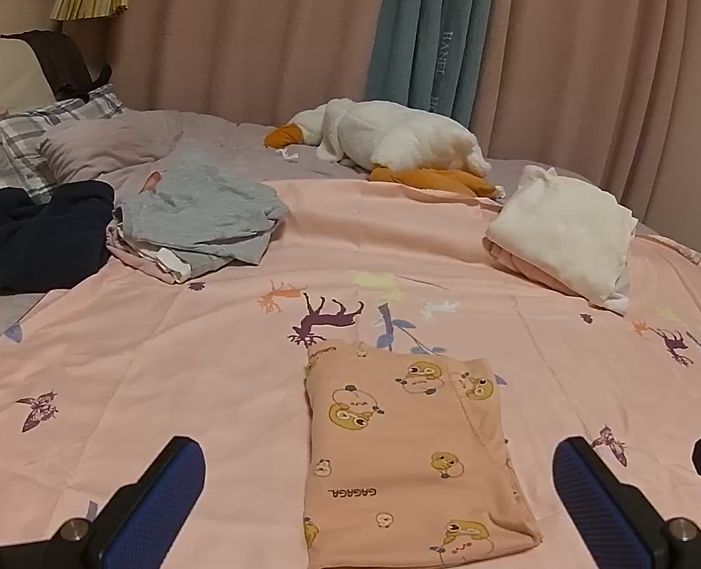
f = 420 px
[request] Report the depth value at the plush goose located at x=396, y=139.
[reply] It's 91.8 centimetres away.
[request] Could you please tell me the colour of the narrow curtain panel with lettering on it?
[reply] Teal or blue-green
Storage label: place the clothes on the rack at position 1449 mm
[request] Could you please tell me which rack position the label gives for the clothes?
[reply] 1449 mm
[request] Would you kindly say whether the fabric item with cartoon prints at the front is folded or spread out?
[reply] Folded
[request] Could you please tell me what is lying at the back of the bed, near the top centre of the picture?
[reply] A plush goose
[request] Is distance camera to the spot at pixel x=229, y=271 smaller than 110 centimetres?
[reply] yep
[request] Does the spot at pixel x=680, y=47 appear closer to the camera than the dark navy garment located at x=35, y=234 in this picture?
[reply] nope
